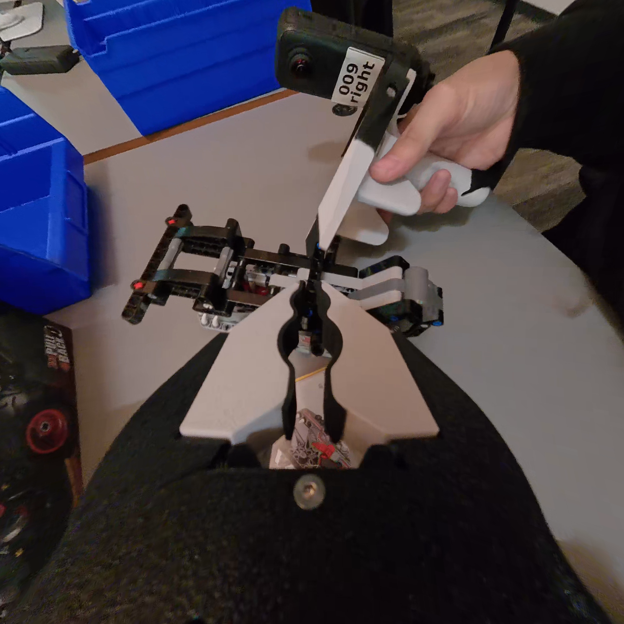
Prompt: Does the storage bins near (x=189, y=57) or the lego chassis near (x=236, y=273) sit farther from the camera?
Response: The storage bins, by depth.

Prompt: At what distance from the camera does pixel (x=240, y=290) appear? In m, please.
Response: Approximately 0.155 m.

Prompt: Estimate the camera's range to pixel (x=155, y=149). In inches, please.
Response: It's about 14.4 in away.

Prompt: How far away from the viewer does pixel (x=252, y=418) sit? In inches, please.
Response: Roughly 2.6 in from the viewpoint.

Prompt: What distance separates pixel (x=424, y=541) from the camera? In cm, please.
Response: 4.4 cm, roughly.

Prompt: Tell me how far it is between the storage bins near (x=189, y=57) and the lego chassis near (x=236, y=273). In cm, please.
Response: Estimated: 36.0 cm.

